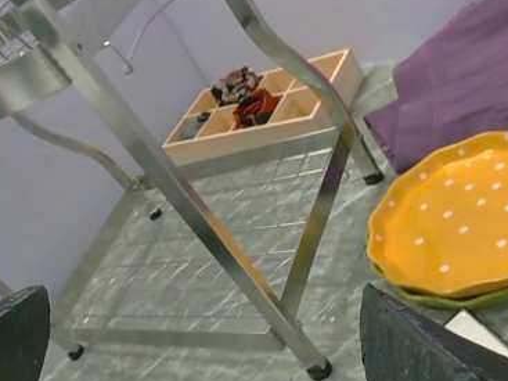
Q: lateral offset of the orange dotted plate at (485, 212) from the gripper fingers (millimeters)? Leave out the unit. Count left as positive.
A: -245
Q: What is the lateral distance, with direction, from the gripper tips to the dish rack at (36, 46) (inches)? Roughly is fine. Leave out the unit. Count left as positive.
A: 4
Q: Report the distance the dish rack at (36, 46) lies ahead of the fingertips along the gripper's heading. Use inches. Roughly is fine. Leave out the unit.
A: 8
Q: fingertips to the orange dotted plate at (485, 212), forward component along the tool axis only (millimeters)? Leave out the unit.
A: 251
